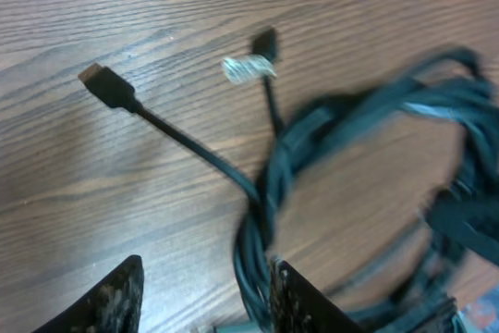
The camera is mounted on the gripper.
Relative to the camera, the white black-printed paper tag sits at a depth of 32.7 cm.
